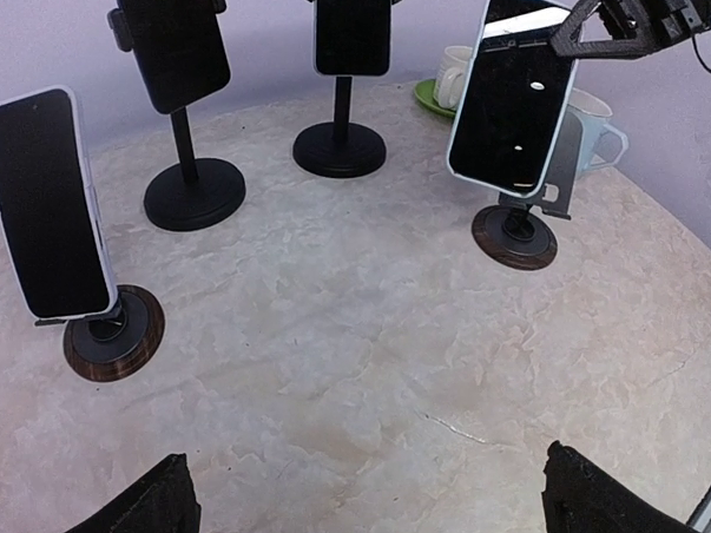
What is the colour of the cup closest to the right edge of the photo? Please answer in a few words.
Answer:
Light blue
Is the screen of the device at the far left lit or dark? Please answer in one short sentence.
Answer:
The screen is dark.
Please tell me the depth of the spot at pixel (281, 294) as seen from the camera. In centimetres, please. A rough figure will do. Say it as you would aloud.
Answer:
thirty-four centimetres
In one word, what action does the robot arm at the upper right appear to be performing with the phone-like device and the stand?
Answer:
Placing
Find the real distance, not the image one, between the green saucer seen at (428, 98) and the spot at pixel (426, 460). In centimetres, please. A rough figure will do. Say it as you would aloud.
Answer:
fifty-four centimetres
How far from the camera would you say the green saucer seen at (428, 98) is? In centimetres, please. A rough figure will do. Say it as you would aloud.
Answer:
sixty-one centimetres
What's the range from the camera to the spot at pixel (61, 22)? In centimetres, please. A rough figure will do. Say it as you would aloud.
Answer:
thirty-eight centimetres
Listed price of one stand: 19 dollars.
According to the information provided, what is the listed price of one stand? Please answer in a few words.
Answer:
19 dollars
